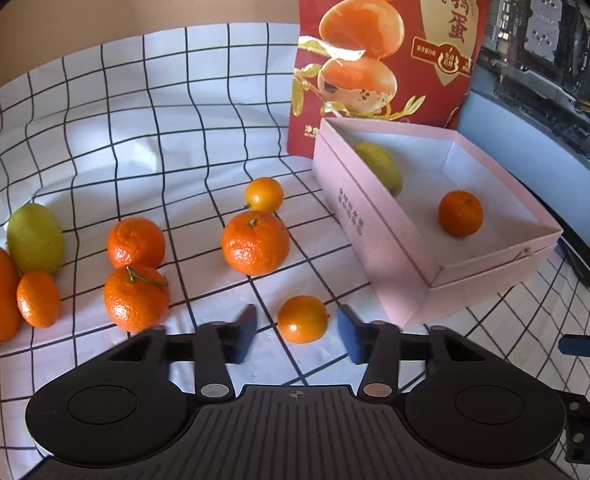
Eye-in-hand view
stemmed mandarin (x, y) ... (135, 297)
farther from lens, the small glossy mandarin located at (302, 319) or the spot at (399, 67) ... The spot at (399, 67)
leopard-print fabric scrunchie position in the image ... Can't see any leopard-print fabric scrunchie
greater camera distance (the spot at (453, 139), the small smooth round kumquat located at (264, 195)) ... The spot at (453, 139)
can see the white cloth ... Yes
